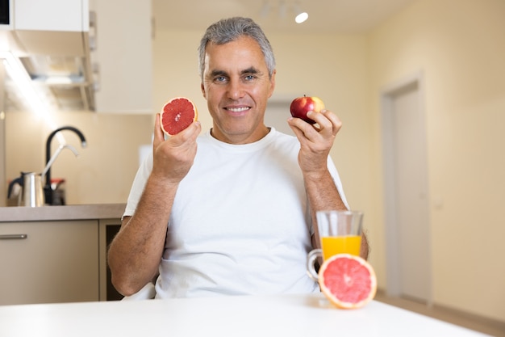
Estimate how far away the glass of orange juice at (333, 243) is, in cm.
101.5
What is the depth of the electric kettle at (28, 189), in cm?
280.7
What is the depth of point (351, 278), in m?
0.986
